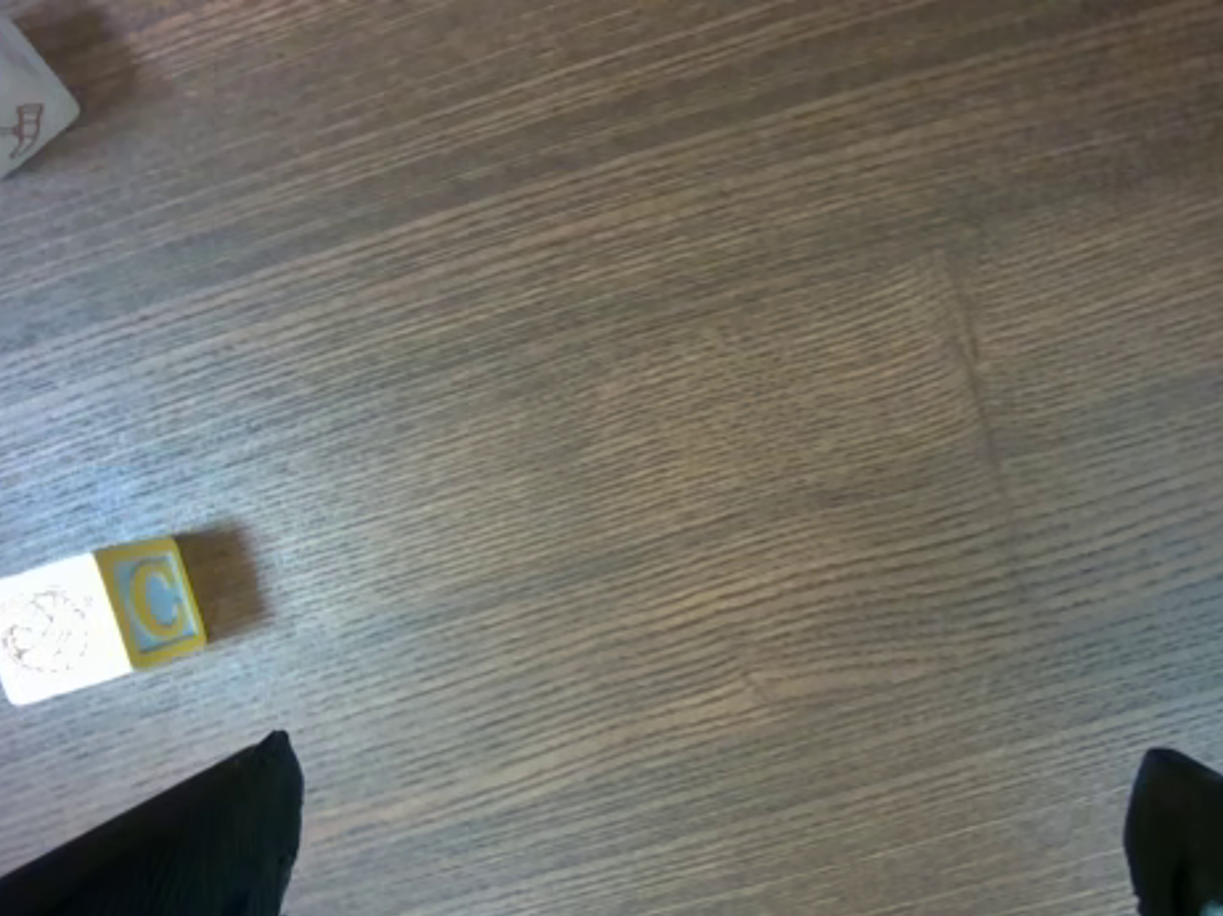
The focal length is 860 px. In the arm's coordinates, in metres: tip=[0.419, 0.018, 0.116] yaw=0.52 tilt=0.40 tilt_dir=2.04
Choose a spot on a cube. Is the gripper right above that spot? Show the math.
Cube: at (91, 618)
Where the gripper would land: (706, 596)
Offset right in the image ≈ -0.140 m
Offset up in the image ≈ -0.001 m
Image right, in the arm's axes = (cos(yaw), sin(yaw)) = (cos(0.52), sin(0.52)) = (0.868, 0.497)
Image up, in the arm's axes = (-sin(yaw), cos(yaw)) = (-0.497, 0.868)
Move = offset right × image right + offset up × image up = -0.140 × (0.868, 0.497) + (-0.001) × (-0.497, 0.868) = (-0.121, -0.070) m
Goal = tip + move = (0.419, 0.018) + (-0.121, -0.070) = (0.298, -0.052) m
Distance to move = √((-0.121)² + (-0.070)²) = 0.140 m
Lined up (within 0.02 m)? 0.140 ≥ 0.02, so no
